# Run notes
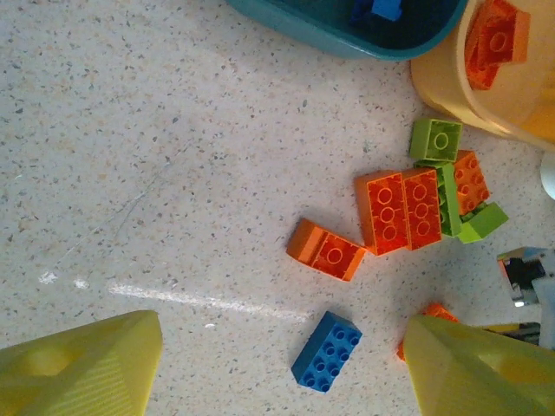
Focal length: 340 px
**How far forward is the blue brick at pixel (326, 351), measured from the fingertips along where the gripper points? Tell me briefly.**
0.131 metres or so.

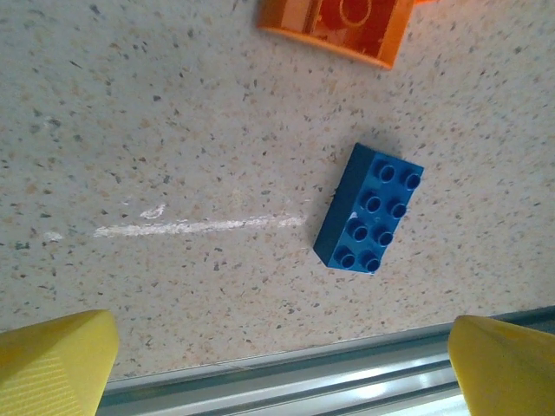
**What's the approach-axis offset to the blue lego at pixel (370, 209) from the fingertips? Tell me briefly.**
0.080 metres along the approach axis.

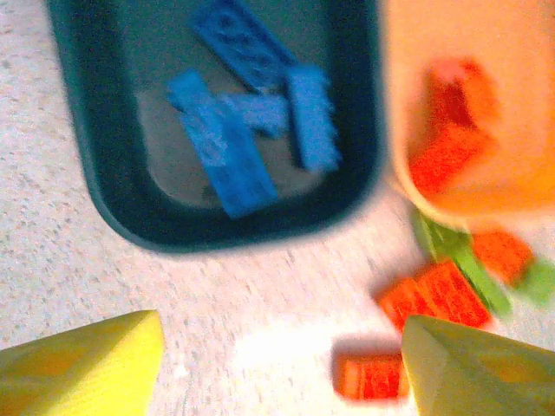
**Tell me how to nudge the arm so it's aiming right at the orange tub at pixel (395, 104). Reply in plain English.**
Needs 0.061 metres to the right and 0.040 metres up to point at the orange tub at pixel (395, 104).

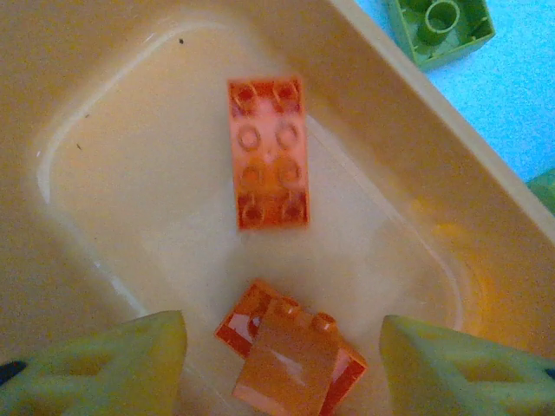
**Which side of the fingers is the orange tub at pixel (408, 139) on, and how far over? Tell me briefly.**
Around 0.047 metres to the right.

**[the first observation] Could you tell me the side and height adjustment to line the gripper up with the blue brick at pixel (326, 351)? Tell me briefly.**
I'd say 0.038 metres to the right and 0.165 metres down.

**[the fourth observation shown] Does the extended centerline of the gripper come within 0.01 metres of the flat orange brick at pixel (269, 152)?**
nope

